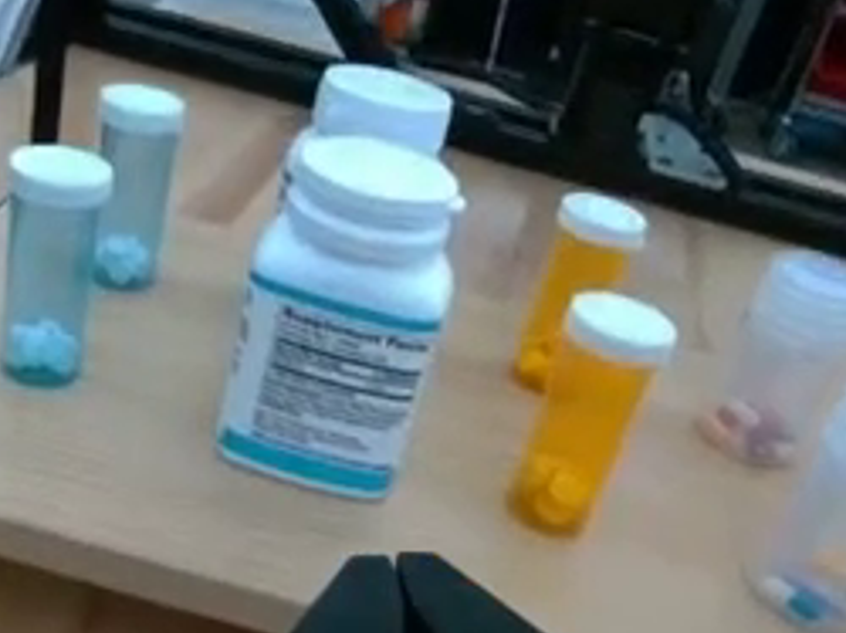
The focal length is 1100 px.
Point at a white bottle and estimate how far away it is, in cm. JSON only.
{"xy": [350, 272], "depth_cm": 25.3}
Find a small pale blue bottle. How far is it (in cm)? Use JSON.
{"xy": [55, 177], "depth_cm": 27.4}
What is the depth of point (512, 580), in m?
0.28
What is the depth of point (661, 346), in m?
0.26
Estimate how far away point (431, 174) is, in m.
0.26
